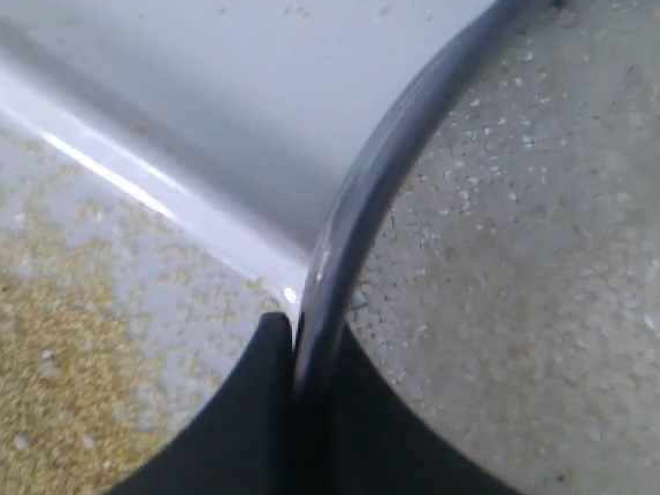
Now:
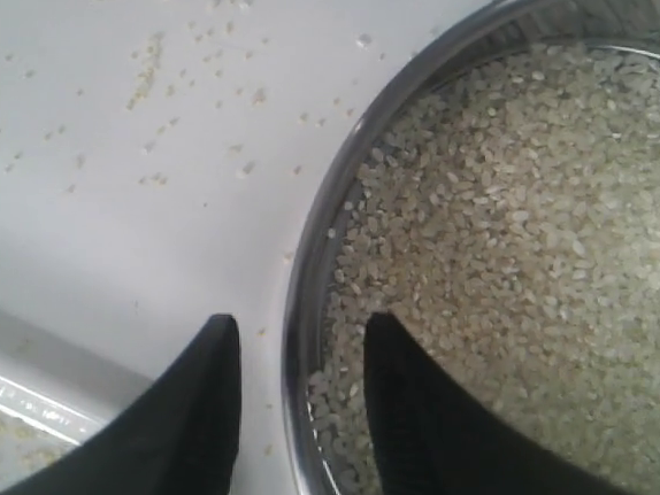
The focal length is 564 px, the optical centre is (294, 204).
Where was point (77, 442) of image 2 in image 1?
[210, 243]
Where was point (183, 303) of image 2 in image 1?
[314, 132]
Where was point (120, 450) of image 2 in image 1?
on the gripper
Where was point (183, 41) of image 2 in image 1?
out of view
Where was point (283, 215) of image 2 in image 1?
[416, 61]
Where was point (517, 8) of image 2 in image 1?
out of view
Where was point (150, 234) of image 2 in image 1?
[290, 64]
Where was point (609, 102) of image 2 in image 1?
out of view
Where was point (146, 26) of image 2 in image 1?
out of view
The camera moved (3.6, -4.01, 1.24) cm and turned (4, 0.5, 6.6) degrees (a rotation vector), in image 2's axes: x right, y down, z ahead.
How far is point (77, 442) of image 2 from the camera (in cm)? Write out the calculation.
Same point in image 1: (210, 243)
Lens distortion: small
Corrected for the turn = (210, 243) rotated by (-4, -0.5, -6.6) degrees = (212, 293)
Parallax in y = 293 - 442 = -149 px
Pixels from centre = 293 - 204 = 89 px
Depth = (focal length × move down - pixels from centre × move ahead) / parallax = (564 × (-4.01) - 89 × 1.24) / (-149) = (-2261.64 - 110.36) / (-149) = -2372 / (-149) = 15.9 cm
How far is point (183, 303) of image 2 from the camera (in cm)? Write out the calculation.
Same point in image 1: (314, 132)
Lens distortion: small
Corrected for the turn = (314, 132) rotated by (-4, -0.5, -6.6) degrees = (303, 170)
Parallax in y = 170 - 303 = -133 px
Pixels from centre = 170 - 204 = -34 px
Depth = (focal length × move down - pixels from centre × move ahead) / parallax = (564 × (-4.01) - (-34) × 1.24) / (-133) = (-2261.64 - (-42.16)) / (-133) = -2219.48 / (-133) = 16.7 cm
